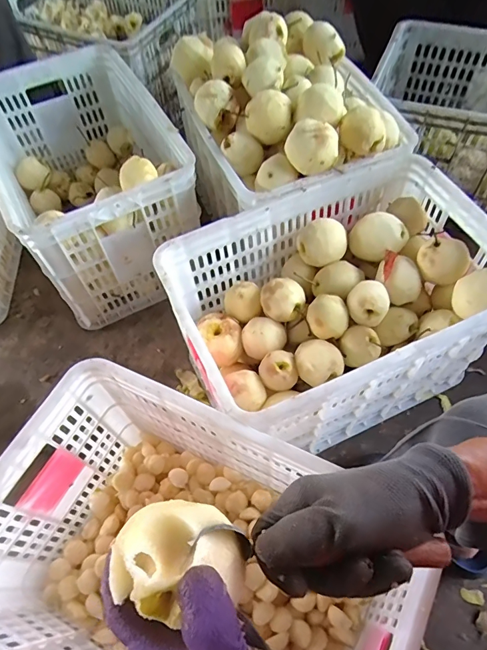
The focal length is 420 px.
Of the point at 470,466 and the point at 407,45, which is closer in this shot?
the point at 470,466

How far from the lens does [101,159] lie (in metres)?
1.21

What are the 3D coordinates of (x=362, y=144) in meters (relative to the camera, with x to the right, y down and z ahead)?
(0.207, -0.307, 0.773)

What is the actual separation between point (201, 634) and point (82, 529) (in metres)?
0.61

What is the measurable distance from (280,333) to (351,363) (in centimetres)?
13.7

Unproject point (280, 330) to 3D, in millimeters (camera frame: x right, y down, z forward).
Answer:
(67, 14, 768)

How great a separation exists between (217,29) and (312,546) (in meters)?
1.63

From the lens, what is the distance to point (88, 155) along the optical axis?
120.4 centimetres

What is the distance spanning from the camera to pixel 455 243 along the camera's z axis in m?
0.72

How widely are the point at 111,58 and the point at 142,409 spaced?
871mm

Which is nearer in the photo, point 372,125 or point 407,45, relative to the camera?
point 372,125

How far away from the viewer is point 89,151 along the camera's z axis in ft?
3.93

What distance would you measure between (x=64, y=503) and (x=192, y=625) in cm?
54.2

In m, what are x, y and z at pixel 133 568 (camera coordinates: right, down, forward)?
(-0.060, 0.133, 0.215)

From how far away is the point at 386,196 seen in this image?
84.9cm

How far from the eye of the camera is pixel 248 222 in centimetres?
75.2

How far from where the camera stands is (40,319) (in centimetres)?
102.0

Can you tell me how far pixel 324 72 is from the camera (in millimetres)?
868

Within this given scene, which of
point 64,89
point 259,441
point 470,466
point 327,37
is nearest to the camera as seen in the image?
point 470,466

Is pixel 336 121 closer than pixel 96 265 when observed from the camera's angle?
Yes

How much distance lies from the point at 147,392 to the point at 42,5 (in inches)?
55.24

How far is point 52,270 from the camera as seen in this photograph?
83.6 centimetres

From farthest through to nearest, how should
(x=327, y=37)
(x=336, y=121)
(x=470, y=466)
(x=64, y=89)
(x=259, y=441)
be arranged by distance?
(x=64, y=89), (x=327, y=37), (x=336, y=121), (x=259, y=441), (x=470, y=466)
